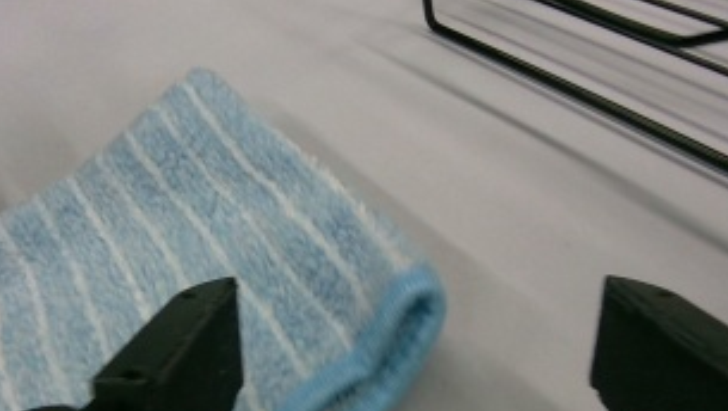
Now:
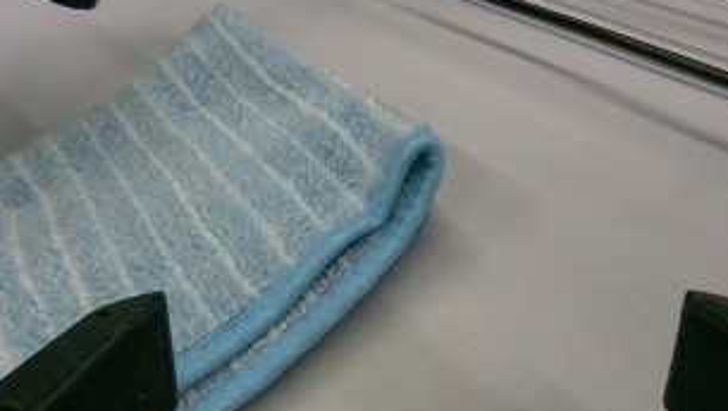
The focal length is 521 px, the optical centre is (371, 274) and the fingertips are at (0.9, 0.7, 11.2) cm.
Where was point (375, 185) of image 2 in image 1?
[365, 325]
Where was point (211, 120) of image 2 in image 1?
[181, 209]
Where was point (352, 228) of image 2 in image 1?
[336, 380]
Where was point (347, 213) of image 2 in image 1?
[331, 355]
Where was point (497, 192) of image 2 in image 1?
[505, 313]
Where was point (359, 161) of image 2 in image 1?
[347, 285]
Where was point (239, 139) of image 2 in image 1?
[212, 239]
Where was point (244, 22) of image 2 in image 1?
[222, 92]
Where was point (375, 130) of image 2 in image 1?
[367, 249]
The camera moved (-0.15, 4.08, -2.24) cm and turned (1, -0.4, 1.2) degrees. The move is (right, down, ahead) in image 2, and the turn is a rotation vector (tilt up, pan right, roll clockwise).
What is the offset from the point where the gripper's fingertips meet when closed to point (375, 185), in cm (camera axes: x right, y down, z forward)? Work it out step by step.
Match in image 1: (365, 325)
Lens distortion: small
Without the rotation = (365, 325) rotated by (-1, 0.4, -1.2) degrees = (370, 334)
Disparity in y = 334 - 185 = 149 px
Pixels from centre = 334 - 274 = 60 px
Depth = (focal length * move down - pixels from centre * move ahead) / disparity = (521 * 4.08 - 60 * (-2.24)) / 149 = (2125.68 - (-134.4)) / 149 = 2260.08 / 149 = 15.2 cm
Right of the camera = (x - centre x) * depth / focal length = (375 - 371) * 15.2 / 521 = 0.1 cm
Down from the camera = (y - centre y) * depth / focal length = (185 - 274) * 15.2 / 521 = -2.6 cm
From the fingertips = (right, down, depth) - fingertips = (0.1, -2.6, 15.2) - (0.9, 0.7, 11.2) = (-0.8, -3.3, 4.0) cm
Is that point where the fingertips would close? no
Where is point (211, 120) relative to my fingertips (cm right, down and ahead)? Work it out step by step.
Match in image 1: (181, 209)
Lens distortion: small
Without the rotation = (181, 209) rotated by (-1, 0.4, -1.2) degrees = (184, 222)
Disparity in y = 222 - 120 = 102 px
Pixels from centre = 222 - 274 = -52 px
Depth = (focal length * move down - pixels from centre * move ahead) / disparity = (521 * 4.08 - (-52) * (-2.24)) / 102 = (2125.68 - 116.48) / 102 = 2009.2 / 102 = 19.7 cm
Right of the camera = (x - centre x) * depth / focal length = (211 - 371) * 19.7 / 521 = -6.0 cm
Down from the camera = (y - centre y) * depth / focal length = (120 - 274) * 19.7 / 521 = -5.8 cm
From the fingertips = (right, down, depth) - fingertips = (-6.0, -5.8, 19.7) - (0.9, 0.7, 11.2) = (-6.9, -6.5, 8.5) cm
Is that point where the fingertips would close? no
